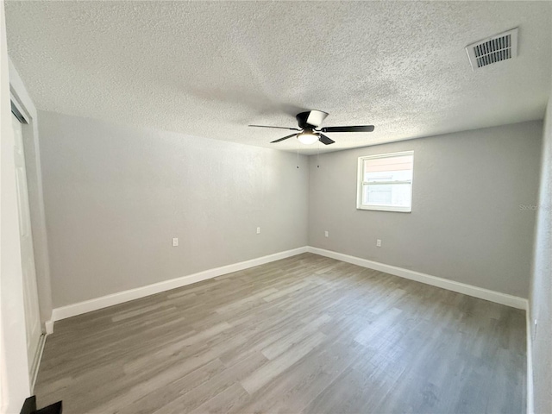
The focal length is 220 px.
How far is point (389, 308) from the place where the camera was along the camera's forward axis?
9.00 ft

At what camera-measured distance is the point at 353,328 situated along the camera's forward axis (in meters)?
2.35

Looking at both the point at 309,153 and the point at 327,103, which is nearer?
the point at 327,103

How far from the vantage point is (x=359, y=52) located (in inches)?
55.2

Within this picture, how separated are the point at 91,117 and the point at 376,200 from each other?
451cm

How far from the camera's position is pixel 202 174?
351 cm

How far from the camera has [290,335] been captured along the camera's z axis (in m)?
2.22

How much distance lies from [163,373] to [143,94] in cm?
238

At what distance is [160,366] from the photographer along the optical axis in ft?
5.99

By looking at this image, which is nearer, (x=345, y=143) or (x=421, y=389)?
(x=421, y=389)

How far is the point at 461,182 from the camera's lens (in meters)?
3.15

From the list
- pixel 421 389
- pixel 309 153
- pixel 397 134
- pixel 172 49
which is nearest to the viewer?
pixel 172 49

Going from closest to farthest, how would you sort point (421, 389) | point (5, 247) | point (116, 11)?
1. point (5, 247)
2. point (116, 11)
3. point (421, 389)

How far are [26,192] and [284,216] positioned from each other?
12.3 feet

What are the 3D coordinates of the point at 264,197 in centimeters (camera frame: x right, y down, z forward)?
(-23, -18, 440)

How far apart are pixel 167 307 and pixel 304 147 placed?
345 cm

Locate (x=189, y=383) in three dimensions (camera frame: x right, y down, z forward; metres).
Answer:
(-0.66, 1.34, 1.67)

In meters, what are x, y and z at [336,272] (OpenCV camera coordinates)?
(1.09, 1.18, 3.92)

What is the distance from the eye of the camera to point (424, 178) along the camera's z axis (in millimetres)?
3492

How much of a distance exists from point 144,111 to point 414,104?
9.34 feet

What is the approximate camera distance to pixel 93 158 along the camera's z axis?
2.64 meters

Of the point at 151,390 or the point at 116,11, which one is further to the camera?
the point at 151,390

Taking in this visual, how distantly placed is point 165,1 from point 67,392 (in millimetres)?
2592
